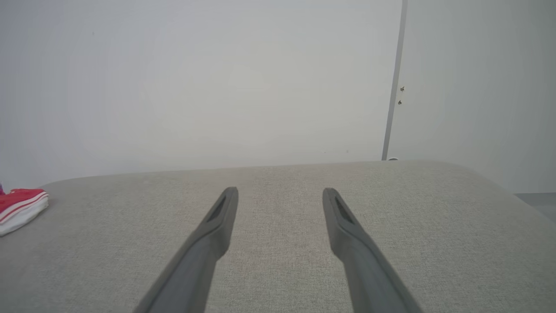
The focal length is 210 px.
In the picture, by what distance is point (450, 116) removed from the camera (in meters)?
0.624

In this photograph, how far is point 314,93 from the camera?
1.899 feet

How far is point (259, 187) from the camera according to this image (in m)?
0.382

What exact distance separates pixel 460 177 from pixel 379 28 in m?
0.381

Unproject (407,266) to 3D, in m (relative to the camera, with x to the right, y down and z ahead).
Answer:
(0.139, 0.118, 0.226)

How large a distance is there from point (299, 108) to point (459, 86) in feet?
1.490

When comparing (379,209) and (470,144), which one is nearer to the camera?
(379,209)

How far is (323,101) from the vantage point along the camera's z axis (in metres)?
0.587

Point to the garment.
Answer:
[20, 207]

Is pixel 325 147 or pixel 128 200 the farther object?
pixel 325 147

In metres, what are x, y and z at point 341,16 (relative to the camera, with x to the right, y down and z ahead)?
(0.152, -0.330, 0.505)

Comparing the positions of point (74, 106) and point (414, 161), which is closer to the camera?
point (414, 161)

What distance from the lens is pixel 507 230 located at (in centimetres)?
26.2

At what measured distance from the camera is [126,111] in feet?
1.997

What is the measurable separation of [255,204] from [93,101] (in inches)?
23.80

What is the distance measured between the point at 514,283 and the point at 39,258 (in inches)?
22.43

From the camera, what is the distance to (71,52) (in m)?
0.543

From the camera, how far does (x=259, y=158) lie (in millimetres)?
659
